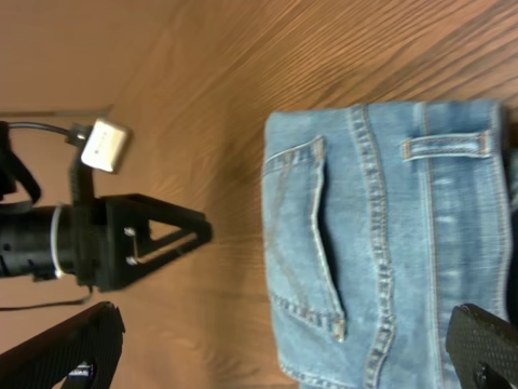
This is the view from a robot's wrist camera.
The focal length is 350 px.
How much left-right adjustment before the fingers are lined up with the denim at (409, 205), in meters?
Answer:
0.069 meters right
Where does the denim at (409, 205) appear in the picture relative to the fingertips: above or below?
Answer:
above
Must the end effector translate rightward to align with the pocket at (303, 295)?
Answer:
yes
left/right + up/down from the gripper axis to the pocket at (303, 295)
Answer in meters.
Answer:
0.013 meters right / 0.111 meters down
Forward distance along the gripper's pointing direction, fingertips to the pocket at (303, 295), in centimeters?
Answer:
approximately 13.9 centimeters
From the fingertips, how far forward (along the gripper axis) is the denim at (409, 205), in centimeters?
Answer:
approximately 10.4 centimeters
